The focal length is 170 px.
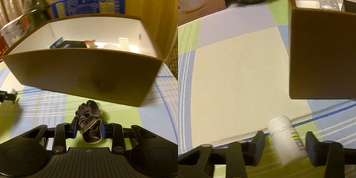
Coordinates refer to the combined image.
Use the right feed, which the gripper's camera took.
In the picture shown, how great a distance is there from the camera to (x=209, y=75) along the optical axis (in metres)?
0.23

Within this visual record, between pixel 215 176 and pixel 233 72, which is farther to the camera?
pixel 233 72

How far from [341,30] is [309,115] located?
107 millimetres

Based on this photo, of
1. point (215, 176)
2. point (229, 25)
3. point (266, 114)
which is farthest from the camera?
point (229, 25)

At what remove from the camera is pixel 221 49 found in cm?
25.2

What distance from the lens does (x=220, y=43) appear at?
0.26m

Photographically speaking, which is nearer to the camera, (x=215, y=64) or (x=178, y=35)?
(x=215, y=64)

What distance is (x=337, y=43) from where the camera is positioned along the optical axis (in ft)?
0.37

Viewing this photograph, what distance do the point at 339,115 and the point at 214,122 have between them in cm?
14.8

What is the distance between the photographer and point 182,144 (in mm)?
175

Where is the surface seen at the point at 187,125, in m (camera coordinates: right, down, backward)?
(-0.102, 0.045, -0.187)

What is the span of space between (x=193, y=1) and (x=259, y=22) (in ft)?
0.49

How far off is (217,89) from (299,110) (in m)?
0.11

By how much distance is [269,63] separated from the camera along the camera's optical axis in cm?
22.6

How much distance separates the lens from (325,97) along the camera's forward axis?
185mm

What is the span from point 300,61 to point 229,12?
24.6 cm

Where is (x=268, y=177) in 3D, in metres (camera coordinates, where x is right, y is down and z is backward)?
(0.000, 0.088, -0.150)

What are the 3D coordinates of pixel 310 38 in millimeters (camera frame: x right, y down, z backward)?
(30, -37, -113)

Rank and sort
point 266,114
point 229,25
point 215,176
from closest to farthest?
point 215,176
point 266,114
point 229,25

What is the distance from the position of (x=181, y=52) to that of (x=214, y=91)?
12.0 centimetres

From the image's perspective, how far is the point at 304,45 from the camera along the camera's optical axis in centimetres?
12.0

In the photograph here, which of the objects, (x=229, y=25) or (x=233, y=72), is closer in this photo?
(x=233, y=72)

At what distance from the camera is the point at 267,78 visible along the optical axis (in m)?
0.21
